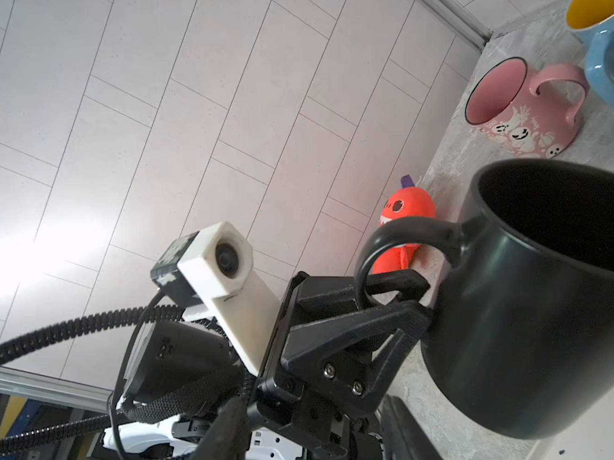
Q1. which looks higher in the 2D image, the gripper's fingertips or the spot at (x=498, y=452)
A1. the gripper's fingertips

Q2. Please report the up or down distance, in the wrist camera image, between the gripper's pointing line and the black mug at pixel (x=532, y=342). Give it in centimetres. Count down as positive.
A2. -0.6

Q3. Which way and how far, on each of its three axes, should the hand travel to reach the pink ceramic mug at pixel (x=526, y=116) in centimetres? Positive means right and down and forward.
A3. 27.2, -4.1, 34.4

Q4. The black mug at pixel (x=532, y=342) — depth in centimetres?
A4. 11.2

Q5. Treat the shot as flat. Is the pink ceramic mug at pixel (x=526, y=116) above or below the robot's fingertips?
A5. above

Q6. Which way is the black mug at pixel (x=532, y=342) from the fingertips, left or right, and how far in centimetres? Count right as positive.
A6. 8.1

